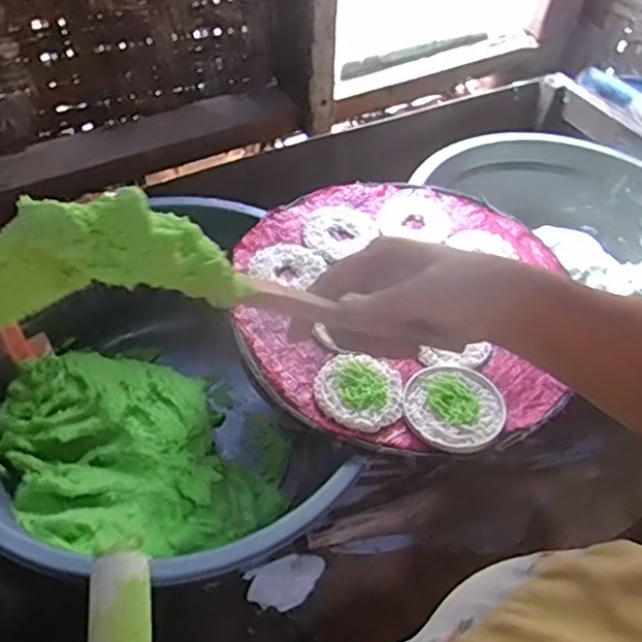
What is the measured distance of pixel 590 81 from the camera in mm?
1082

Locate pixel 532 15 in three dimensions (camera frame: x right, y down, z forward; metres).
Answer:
(0.357, -0.516, 1.098)

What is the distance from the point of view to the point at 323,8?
2.641ft

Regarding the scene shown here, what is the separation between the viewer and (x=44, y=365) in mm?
676

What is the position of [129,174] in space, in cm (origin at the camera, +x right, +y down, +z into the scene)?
(-24.2, -18.4, 82.3)

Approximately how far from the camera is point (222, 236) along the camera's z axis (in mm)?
747

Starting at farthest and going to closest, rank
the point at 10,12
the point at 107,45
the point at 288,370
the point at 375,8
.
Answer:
1. the point at 375,8
2. the point at 107,45
3. the point at 10,12
4. the point at 288,370

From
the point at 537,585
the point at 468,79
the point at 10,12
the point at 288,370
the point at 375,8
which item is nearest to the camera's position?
the point at 537,585

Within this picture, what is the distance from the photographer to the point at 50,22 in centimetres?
75.8

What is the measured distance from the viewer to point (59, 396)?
68.3cm

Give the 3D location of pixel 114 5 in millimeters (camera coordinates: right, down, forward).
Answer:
(-249, -379, 782)

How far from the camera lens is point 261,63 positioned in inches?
35.86

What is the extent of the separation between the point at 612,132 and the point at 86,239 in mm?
861

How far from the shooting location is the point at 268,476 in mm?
712

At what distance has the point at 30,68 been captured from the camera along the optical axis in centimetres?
78.1

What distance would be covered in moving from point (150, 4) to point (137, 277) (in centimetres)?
66.4

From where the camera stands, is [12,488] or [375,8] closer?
[12,488]

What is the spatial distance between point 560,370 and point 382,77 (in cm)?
92.6

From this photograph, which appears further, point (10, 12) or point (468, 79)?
point (468, 79)

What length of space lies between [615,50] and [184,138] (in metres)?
0.714

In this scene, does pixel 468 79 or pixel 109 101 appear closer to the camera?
pixel 109 101

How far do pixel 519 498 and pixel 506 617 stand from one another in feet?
1.253

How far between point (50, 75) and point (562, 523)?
0.797 meters
